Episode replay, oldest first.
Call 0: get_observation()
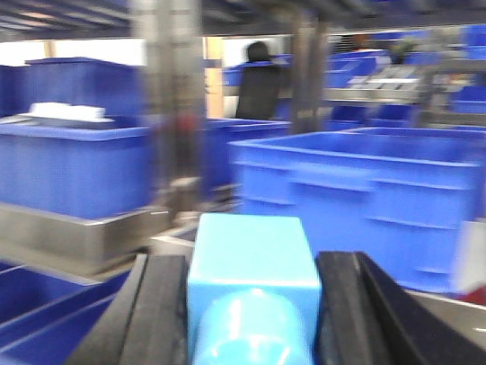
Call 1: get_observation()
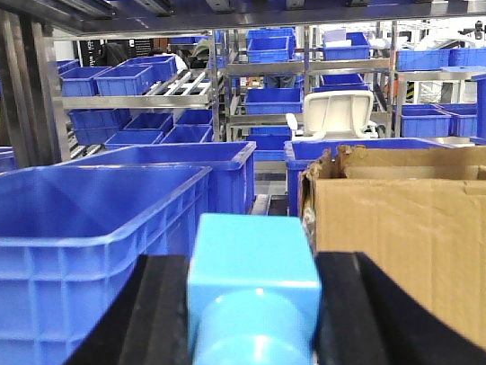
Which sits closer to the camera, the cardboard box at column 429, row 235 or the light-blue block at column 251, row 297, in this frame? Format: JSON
{"value": "light-blue block"}
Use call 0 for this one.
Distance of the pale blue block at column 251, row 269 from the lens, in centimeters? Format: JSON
{"value_cm": 10.1}
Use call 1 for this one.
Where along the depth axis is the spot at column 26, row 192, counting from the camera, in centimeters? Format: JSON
{"value_cm": 73.2}
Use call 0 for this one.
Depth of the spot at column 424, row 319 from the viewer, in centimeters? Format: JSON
{"value_cm": 8.5}
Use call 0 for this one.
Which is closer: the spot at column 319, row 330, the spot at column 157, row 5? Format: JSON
{"value": "spot at column 319, row 330"}
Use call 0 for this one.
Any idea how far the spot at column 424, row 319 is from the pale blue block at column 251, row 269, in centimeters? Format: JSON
{"value_cm": 3.7}
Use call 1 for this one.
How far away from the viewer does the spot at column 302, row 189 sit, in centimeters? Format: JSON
{"value_cm": 45.4}
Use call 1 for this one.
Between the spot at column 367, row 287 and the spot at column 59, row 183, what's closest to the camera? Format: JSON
{"value": "spot at column 367, row 287"}
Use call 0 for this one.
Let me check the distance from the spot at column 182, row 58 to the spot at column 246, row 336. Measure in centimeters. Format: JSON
{"value_cm": 68.3}
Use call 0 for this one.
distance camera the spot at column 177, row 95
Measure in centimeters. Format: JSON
{"value_cm": 73.0}
